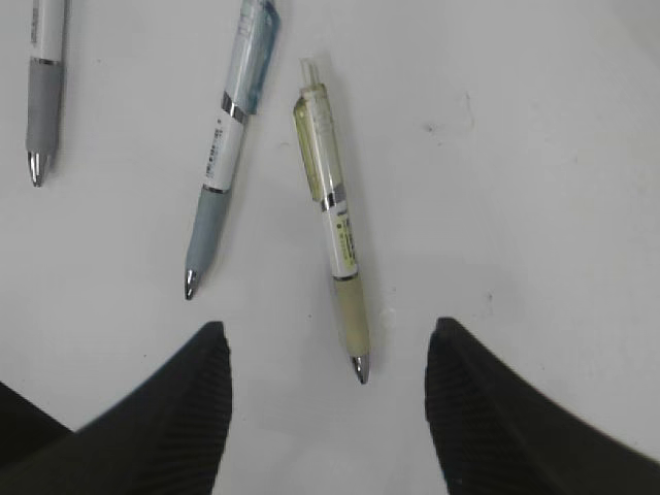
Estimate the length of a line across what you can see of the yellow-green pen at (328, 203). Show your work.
Physical span ≈ 14.9 cm
Edges: (303, 61), (361, 382)
Apparent span = √((361 − 303)² + (382 − 61)²) = 326 px
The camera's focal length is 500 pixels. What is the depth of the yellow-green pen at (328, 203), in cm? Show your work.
Depth = focal length × physical span ÷ apparent span = 500 × 14.9 ÷ 326 = 22.9 cm
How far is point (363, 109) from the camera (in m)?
0.22
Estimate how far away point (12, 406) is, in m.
0.27
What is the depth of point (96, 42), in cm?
22.1
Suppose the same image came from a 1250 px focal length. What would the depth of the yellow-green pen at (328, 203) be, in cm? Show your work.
Depth = focal length × physical span ÷ apparent span = 1250 × 14.9 ÷ 326 = 57.1 cm
